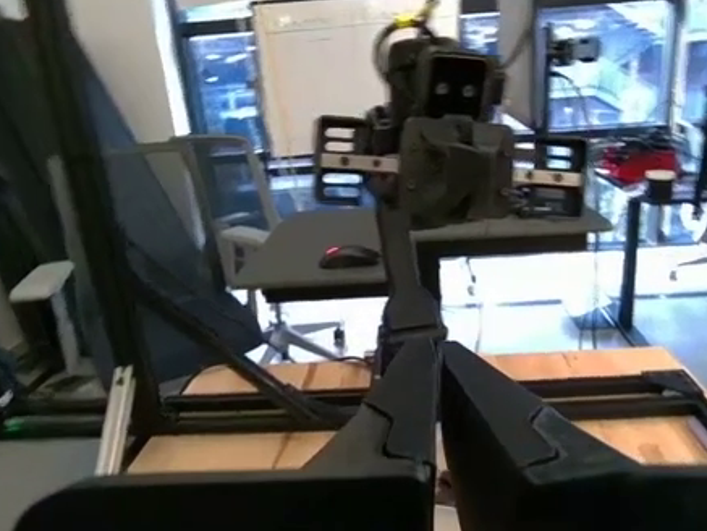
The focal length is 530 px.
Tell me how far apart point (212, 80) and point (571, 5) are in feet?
7.508

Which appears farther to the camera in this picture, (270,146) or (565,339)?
(270,146)

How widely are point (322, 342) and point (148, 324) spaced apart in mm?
1966

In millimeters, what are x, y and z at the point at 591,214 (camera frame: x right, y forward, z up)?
(500, 1066, 107)

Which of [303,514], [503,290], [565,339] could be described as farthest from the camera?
[503,290]

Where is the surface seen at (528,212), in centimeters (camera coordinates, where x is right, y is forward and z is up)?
(12.4, 36.3, 3.7)

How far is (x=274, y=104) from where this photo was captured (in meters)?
3.190

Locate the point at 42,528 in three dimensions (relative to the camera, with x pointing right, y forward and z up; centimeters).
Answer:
(-2.0, 3.6, -1.7)

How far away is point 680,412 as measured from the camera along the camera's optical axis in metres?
0.642

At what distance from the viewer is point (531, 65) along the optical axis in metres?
0.973

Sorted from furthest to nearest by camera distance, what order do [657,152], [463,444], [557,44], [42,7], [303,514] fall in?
[657,152], [557,44], [42,7], [463,444], [303,514]

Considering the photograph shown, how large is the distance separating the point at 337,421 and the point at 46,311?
1.420 m

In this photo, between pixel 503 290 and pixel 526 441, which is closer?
pixel 526 441

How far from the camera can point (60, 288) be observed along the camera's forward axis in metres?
1.588

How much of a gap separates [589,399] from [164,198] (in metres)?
1.831

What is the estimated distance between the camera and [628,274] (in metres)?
2.497

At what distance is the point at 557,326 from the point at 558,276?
2.181ft

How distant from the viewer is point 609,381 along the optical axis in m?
0.709

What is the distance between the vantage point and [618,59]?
3.170 metres

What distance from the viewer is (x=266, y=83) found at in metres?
3.150

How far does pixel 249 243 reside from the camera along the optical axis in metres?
1.989

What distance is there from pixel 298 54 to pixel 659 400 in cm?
288.6
